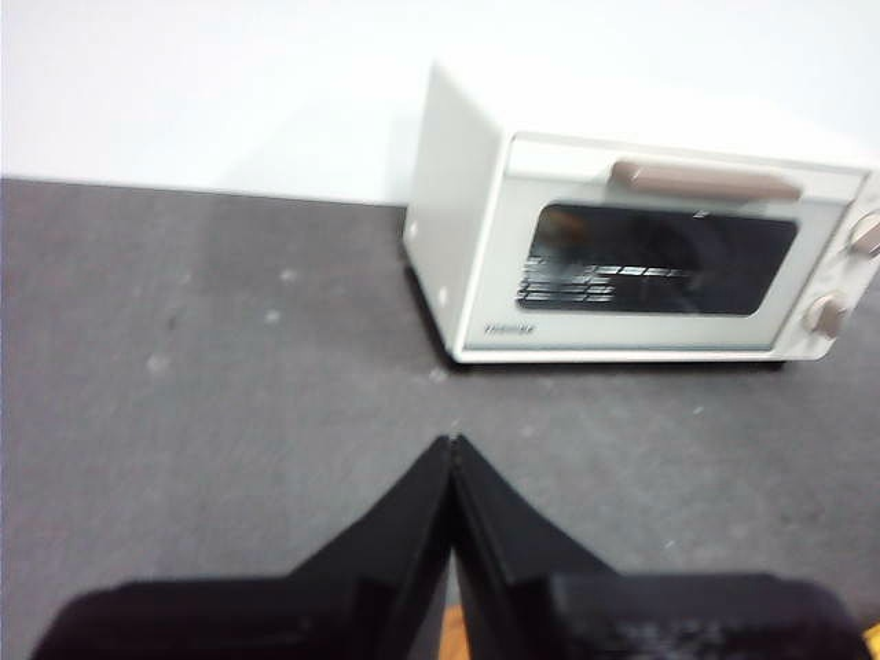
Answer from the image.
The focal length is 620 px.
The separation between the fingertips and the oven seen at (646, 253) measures 15.0 inches.
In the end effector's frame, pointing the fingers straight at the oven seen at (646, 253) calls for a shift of 5.7 inches to the right and 1.5 inches down.
